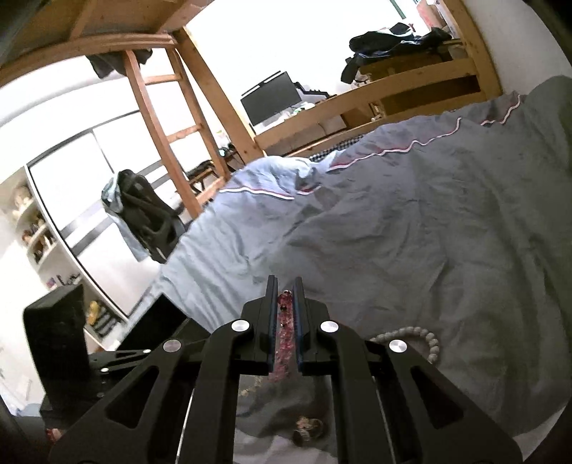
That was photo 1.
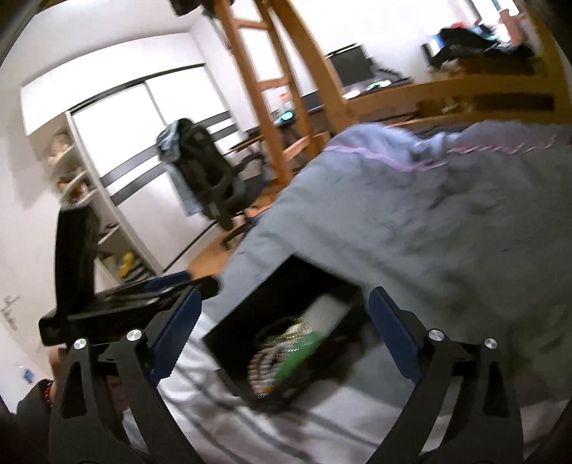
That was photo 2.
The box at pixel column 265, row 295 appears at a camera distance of 0.28 meters.
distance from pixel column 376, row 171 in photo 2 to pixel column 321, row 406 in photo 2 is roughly 0.46 meters
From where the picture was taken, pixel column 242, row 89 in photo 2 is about 2.20 meters away.
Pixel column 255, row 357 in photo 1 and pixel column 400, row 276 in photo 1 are 0.20 meters apart.
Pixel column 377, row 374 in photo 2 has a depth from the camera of 0.18 meters.
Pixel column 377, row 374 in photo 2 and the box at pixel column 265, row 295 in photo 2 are 0.17 meters apart.
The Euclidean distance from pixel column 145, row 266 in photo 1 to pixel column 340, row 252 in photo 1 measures 2.26 meters.
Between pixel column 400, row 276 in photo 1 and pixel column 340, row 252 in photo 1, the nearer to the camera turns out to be pixel column 400, row 276 in photo 1.
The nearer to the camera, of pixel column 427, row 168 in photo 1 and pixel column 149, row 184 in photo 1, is pixel column 427, row 168 in photo 1.
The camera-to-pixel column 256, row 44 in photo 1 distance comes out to 1.54 meters.
